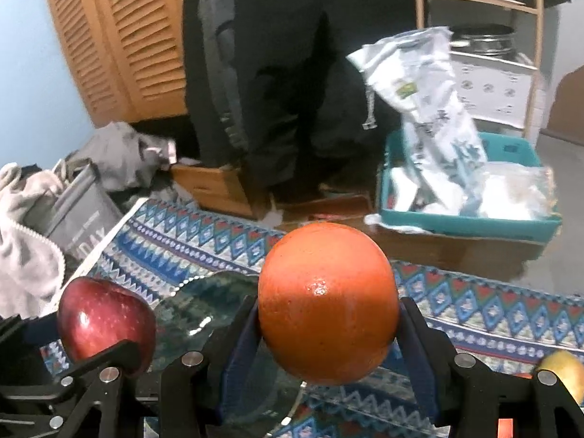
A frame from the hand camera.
> Turned a quarter turn clockwise, would the yellow fruit at (560,363) sit above the red apple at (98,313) in the picture?
no
> Asked to hand over the right-hand one of the two as seen in the picture, which would you give, the round orange at (329,307) or the red apple?
the round orange
> If a hook dragged the yellow fruit at (560,363) horizontally until it lined up with the picture's centre, would it move left or right?
left
> Would the yellow fruit at (560,363) need a longer hook than the round orange at (329,307) to pull it in to the camera?
yes
